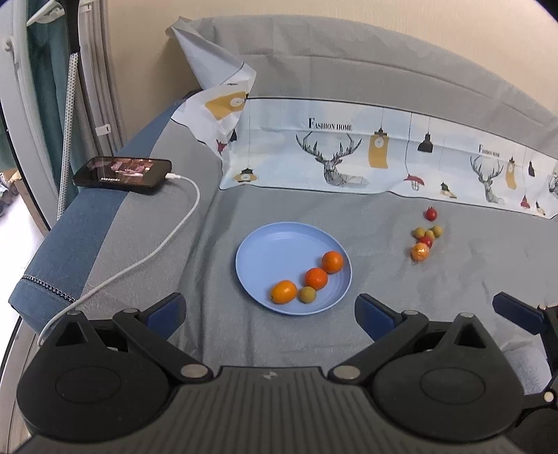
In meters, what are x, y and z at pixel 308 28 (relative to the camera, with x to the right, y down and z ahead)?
(0.095, -0.542, 0.526)

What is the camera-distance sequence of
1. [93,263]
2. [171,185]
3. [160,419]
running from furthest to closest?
1. [171,185]
2. [93,263]
3. [160,419]

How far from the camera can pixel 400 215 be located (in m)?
0.570

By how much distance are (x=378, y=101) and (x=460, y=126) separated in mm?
311

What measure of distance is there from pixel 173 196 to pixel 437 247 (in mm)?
545

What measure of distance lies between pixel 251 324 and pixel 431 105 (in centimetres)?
76.8

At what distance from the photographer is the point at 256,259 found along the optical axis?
0.446 m

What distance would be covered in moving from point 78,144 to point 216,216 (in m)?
0.569

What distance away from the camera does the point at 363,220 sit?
0.553m

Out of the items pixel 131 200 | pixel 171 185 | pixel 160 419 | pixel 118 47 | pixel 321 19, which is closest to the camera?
pixel 160 419

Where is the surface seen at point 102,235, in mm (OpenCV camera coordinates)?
(-201, 2, 261)

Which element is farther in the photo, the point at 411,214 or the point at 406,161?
the point at 406,161

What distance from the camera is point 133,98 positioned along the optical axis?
795 mm

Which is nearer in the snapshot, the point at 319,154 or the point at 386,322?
the point at 386,322

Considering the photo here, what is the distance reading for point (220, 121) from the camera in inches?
23.20

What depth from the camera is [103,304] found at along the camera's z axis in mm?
202

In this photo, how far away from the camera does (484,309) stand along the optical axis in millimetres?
376

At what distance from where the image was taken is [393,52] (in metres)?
0.538

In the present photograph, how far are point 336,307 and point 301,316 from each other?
6.1 centimetres

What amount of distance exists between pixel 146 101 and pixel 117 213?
29.74 inches

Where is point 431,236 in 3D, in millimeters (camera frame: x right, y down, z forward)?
(357, 7, 505)

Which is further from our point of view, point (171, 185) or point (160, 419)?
point (171, 185)

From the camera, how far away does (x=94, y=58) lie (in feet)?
1.848
